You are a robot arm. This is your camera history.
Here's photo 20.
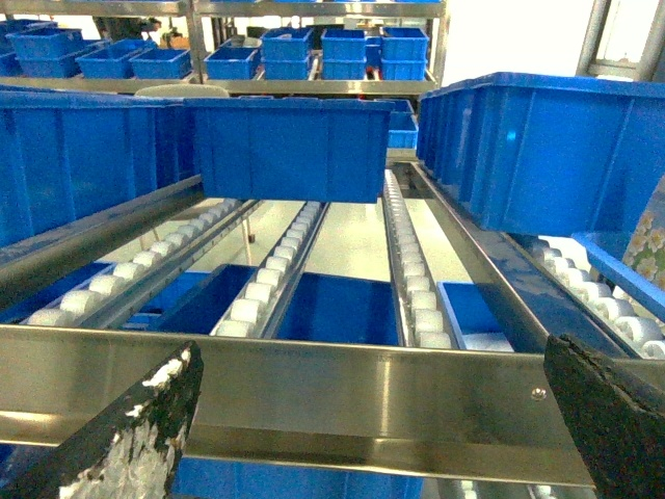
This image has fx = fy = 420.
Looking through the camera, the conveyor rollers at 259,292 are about 398 millimetres away.
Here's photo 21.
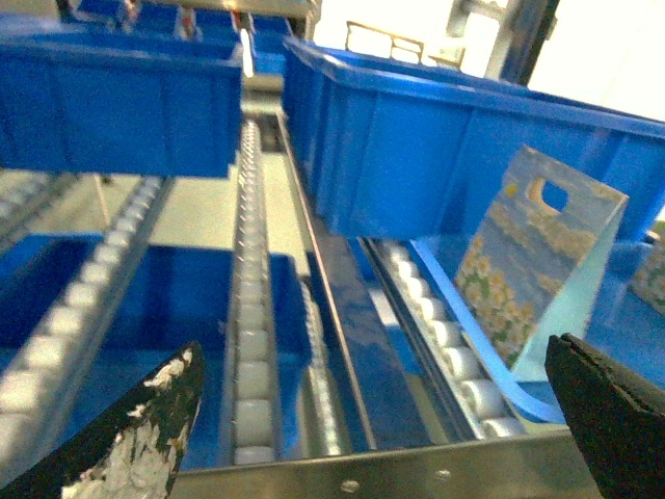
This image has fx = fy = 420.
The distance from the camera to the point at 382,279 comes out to 483 millimetres.
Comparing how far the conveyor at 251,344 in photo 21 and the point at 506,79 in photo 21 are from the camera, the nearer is the conveyor at 251,344 in photo 21.
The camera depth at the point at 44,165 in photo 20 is 459 millimetres.
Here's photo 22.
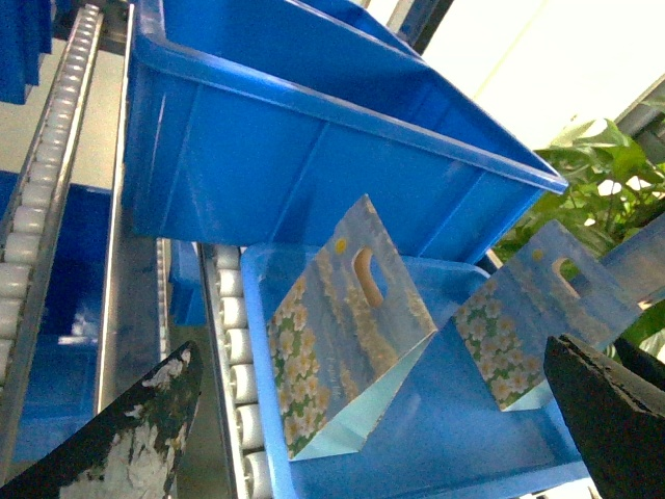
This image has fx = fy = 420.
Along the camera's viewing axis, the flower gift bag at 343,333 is 275 millimetres out.
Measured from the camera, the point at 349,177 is 377 millimetres away.
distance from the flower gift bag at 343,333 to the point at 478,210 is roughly 279 millimetres
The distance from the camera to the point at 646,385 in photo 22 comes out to 80 millimetres.
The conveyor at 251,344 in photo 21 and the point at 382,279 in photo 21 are 198 millimetres apart.
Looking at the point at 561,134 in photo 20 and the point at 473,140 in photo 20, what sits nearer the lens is the point at 561,134 in photo 20.
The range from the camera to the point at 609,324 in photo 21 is 408 millimetres.
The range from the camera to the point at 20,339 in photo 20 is 277 millimetres.
